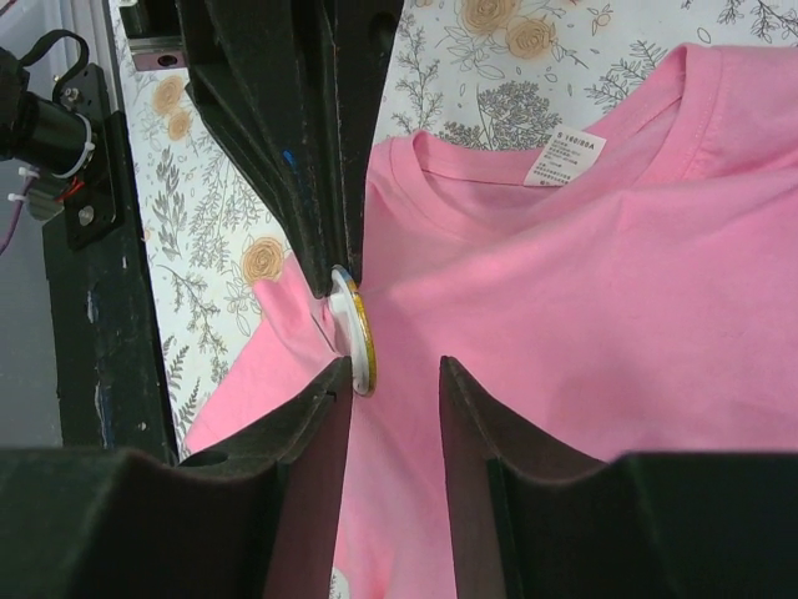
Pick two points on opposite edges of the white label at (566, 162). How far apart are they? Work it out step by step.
Actual size: about 2.8 cm
Edge pixels: (543, 149), (583, 173)
Size in the image = sqrt((583 - 543)^2 + (173 - 149)^2) = 47 px
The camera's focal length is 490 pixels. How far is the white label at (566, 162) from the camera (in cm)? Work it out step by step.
Distance = focal length * actual size / size in the image = 490 * 2.8 / 47 = 29.2 cm
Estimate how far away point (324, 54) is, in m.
0.128
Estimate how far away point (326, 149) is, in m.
0.138
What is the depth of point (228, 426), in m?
0.349
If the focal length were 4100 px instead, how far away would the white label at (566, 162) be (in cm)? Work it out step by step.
Distance = focal length * actual size / size in the image = 4100 * 2.8 / 47 = 244.3 cm
